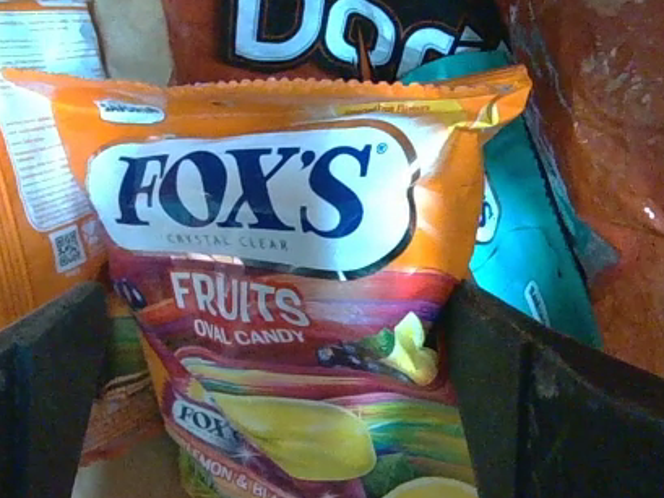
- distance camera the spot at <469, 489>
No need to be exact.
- 15 cm
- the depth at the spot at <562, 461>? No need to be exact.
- 9 cm
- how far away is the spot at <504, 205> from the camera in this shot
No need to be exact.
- 18 cm
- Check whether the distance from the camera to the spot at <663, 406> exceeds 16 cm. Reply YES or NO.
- NO
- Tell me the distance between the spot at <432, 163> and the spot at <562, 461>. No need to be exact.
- 6 cm
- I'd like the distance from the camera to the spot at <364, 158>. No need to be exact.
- 12 cm
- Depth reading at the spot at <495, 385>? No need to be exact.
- 12 cm
